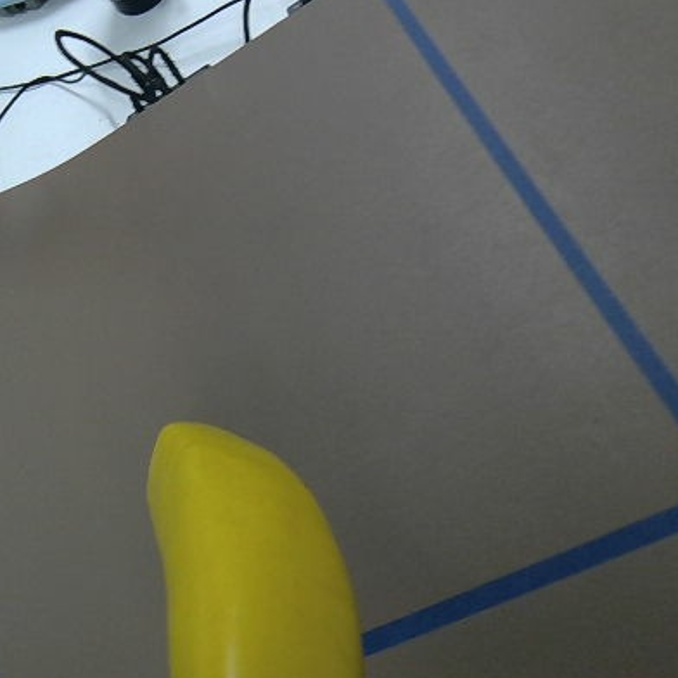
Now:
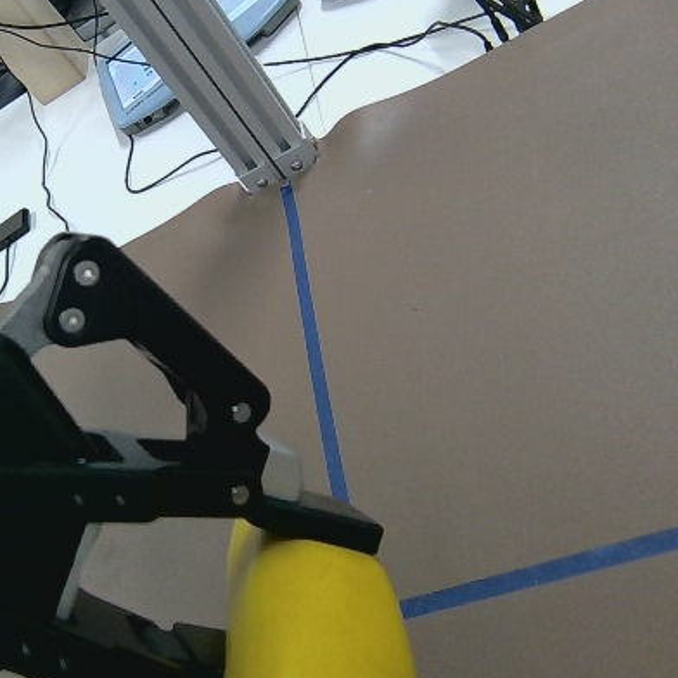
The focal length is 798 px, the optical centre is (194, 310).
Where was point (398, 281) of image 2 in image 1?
[35, 401]
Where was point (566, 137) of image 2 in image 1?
[175, 240]
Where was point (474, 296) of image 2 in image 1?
[98, 421]
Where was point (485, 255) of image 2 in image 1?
[107, 374]
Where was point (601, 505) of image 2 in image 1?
hidden
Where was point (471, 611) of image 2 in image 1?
out of view
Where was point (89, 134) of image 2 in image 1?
out of view
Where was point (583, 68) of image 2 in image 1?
[191, 159]
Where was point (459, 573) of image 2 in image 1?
out of view
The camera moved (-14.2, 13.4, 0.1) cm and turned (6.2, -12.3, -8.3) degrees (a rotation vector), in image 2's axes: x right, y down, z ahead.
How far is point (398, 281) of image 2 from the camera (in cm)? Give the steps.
Match in image 1: (35, 401)
Lens distortion: small
Corrected for the turn = (35, 401) rotated by (-6.2, 12.3, 8.3) degrees = (189, 475)
Parallax in x = 189 - 398 = -209 px
Pixels from centre = 189 - 194 = -5 px
Depth = (focal length · move right - pixels from centre · move ahead) / parallax = (798 · (-14.2) - (-5) · 0.1) / (-209) = (-11331.6 - (-0.5)) / (-209) = -11331.1 / (-209) = 54.2 cm
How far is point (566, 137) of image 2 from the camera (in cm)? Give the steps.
Match in image 1: (175, 240)
Lens distortion: small
Corrected for the turn = (175, 240) rotated by (-6.2, 12.3, 8.3) degrees = (352, 337)
Parallax in x = 352 - 566 = -214 px
Pixels from centre = 352 - 194 = 158 px
Depth = (focal length · move right - pixels from centre · move ahead) / parallax = (798 · (-14.2) - 158 · 0.1) / (-214) = (-11331.6 - 15.8) / (-214) = -11347.4 / (-214) = 53.0 cm
